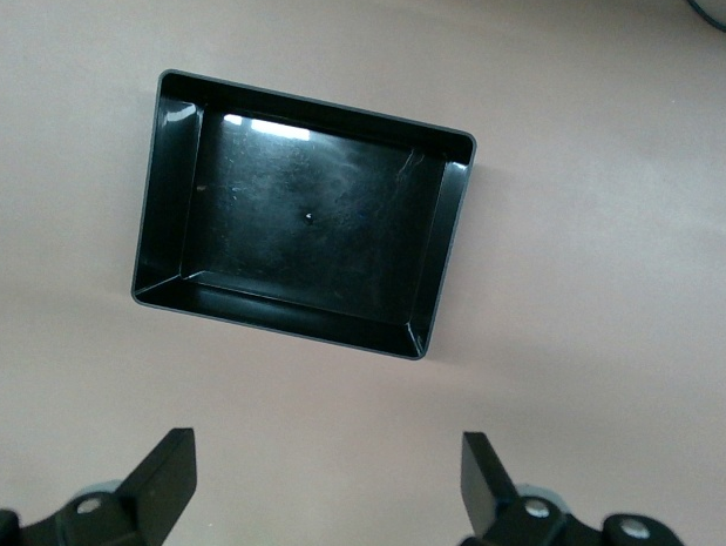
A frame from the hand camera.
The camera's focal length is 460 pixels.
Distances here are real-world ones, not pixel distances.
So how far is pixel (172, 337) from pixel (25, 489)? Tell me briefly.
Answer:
roughly 12.2 in
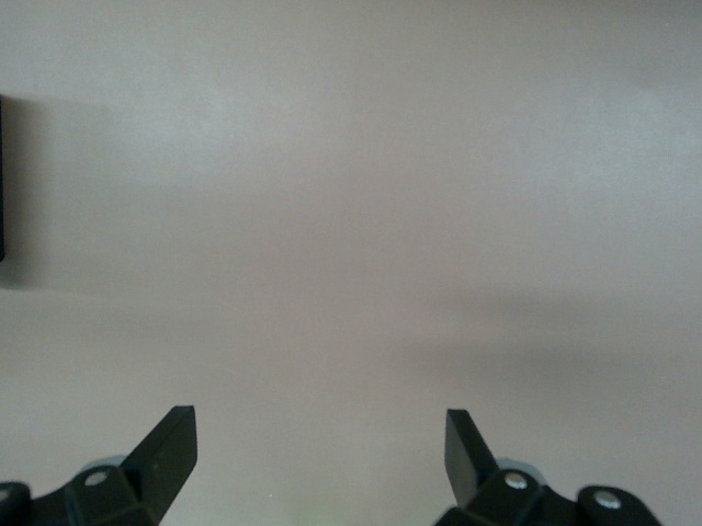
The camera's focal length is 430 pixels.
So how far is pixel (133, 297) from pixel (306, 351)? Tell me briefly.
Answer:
roughly 9.8 in
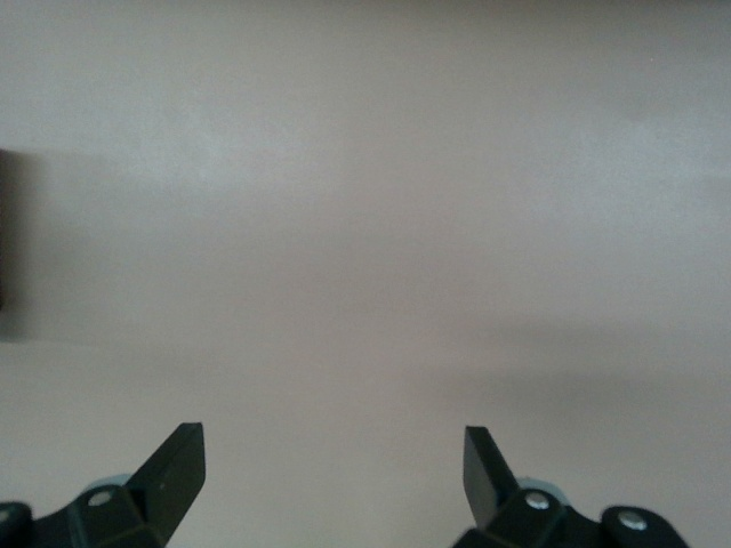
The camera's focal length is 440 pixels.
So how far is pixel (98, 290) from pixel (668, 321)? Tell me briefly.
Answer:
roughly 29.7 in
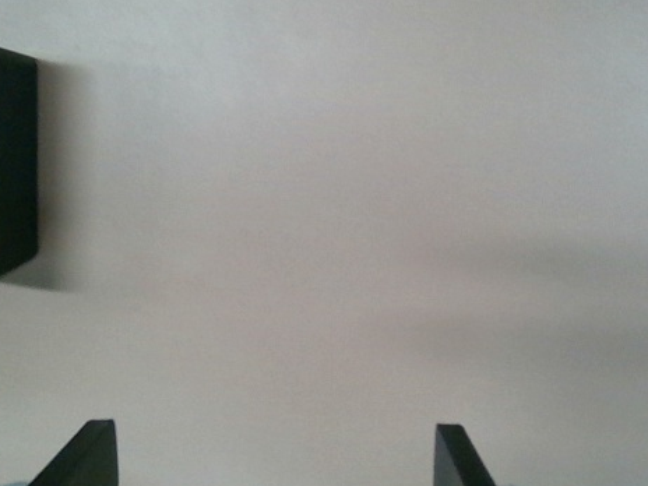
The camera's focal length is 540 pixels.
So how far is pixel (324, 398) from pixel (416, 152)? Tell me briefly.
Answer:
roughly 11.4 in
